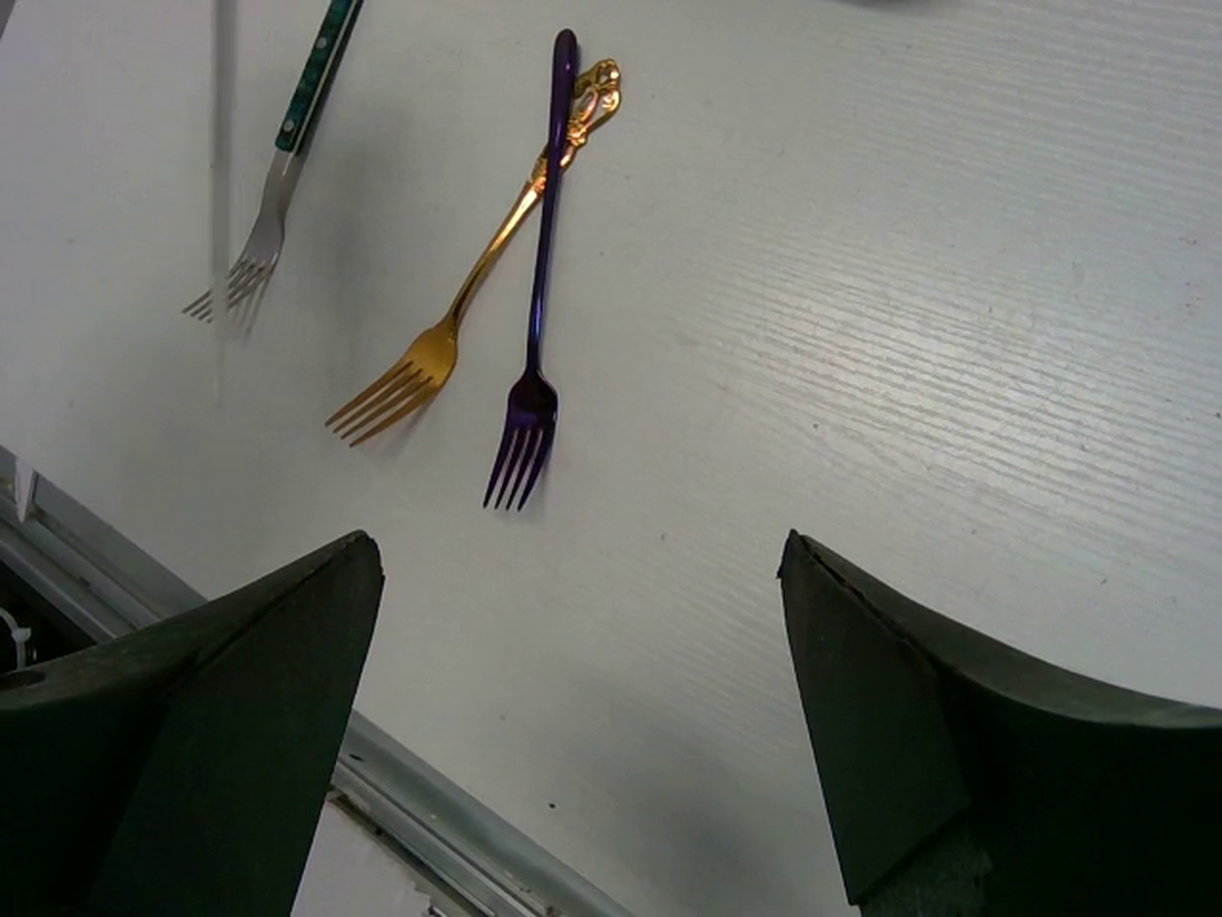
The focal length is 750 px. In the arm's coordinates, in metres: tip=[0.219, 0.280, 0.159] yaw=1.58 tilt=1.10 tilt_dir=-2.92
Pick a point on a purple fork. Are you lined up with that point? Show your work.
Purple fork: pixel (545, 249)
Spot straight below the gripper: (742, 574)
Gap right in the image ≈ -0.081 m
Gap up in the image ≈ 0.140 m
Image right, in the arm's axes = (cos(yaw), sin(yaw)) = (cos(1.58), sin(1.58)) = (-0.009, 1.000)
Image up, in the arm's axes = (-sin(yaw), cos(yaw)) = (-1.000, -0.009)
Move = gap right × image right + gap up × image up = -0.081 × (-0.009, 1.000) + 0.140 × (-1.000, -0.009) = (-0.139, -0.082) m
Target = tip + move = (0.219, 0.280) + (-0.139, -0.082) = (0.080, 0.198) m
Length of the move = √((-0.139)² + (-0.082)²) = 0.161 m
Lined up (within 0.02 m)? 0.161 ≥ 0.02, so no
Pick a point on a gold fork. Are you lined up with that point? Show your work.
Gold fork: pixel (468, 287)
Spot straight below the gripper: (742, 574)
Gap right in the image ≈ -0.120 m
Gap up in the image ≈ 0.129 m
Image right, in the arm's axes = (cos(yaw), sin(yaw)) = (cos(1.58), sin(1.58)) = (-0.009, 1.000)
Image up, in the arm's axes = (-sin(yaw), cos(yaw)) = (-1.000, -0.009)
Move = gap right × image right + gap up × image up = -0.120 × (-0.009, 1.000) + 0.129 × (-1.000, -0.009) = (-0.128, -0.121) m
Target = tip + move = (0.219, 0.280) + (-0.128, -0.121) = (0.091, 0.159) m
Length of the move = √((-0.128)² + (-0.121)²) = 0.176 m
Lined up (within 0.02 m)? 0.176 ≥ 0.02, so no
